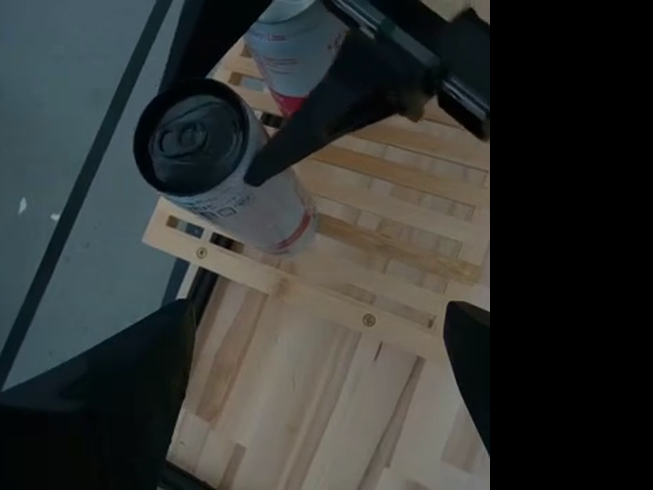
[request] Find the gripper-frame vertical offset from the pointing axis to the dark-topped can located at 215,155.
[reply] up by 2.9 centimeters
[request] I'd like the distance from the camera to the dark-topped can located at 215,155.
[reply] 18.6 centimeters
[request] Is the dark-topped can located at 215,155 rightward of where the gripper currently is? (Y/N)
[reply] N
